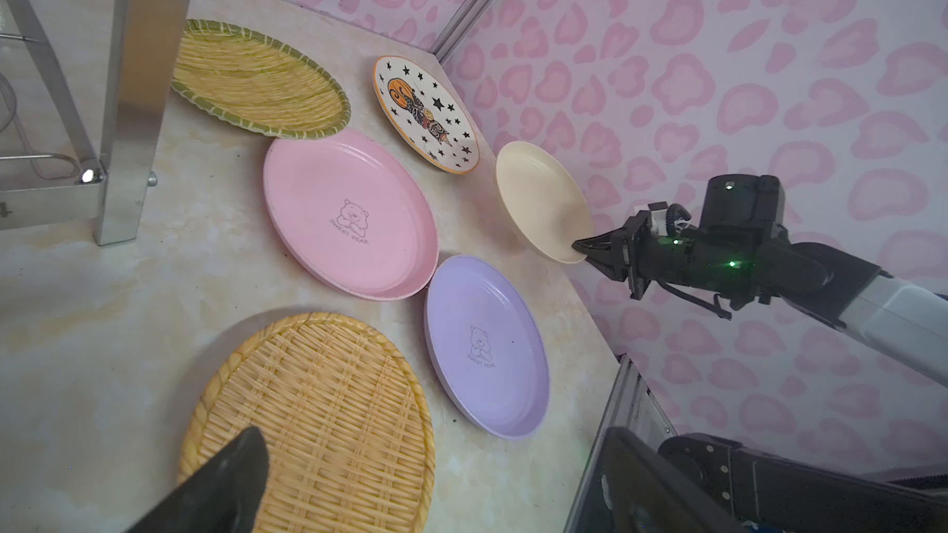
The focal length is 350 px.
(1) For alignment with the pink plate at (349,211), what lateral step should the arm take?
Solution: 91mm left
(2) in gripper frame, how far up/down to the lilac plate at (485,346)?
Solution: 206mm down
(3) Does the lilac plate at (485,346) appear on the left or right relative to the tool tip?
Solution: Right
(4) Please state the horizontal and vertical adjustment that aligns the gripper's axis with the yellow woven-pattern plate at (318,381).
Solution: 87mm left and 115mm down
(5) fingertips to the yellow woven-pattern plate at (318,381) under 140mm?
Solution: Nope
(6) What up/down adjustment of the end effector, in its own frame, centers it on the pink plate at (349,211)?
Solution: 51mm down
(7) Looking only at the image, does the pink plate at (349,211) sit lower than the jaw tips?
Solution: Nope
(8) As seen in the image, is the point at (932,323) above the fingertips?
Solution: Yep
